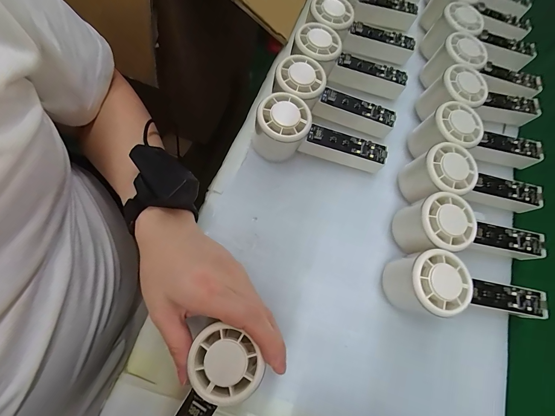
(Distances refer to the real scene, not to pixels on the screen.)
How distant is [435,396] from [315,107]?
323 mm

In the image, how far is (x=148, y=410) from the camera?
0.819 ft

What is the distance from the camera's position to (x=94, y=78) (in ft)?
0.99

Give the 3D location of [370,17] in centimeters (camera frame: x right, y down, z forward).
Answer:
(13.6, -27.8, 42.9)

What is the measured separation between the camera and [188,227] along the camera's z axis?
0.27 m

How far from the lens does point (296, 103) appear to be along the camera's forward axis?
12.08 inches

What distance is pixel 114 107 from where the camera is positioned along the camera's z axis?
33.6 centimetres

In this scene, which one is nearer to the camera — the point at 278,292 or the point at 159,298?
the point at 159,298

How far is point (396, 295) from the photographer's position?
0.29 m

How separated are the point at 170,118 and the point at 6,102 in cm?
35.8

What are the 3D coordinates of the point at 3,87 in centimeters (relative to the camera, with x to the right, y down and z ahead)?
(-19.0, -8.4, 20.4)

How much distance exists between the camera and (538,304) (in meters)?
0.29

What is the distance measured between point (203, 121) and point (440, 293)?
1.507 feet

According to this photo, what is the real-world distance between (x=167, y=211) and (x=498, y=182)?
1.153 feet

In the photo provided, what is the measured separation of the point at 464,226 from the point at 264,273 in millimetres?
197

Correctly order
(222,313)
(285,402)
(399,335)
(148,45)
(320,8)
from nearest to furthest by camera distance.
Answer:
(222,313)
(285,402)
(399,335)
(320,8)
(148,45)

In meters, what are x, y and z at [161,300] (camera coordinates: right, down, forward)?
(-0.091, 0.073, 0.231)

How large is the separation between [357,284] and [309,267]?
0.170 ft

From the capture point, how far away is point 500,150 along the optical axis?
344 millimetres

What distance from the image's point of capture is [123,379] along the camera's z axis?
0.26 metres

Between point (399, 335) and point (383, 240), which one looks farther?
point (383, 240)

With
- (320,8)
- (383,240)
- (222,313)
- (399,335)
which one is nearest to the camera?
(222,313)

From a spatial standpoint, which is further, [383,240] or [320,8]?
[320,8]
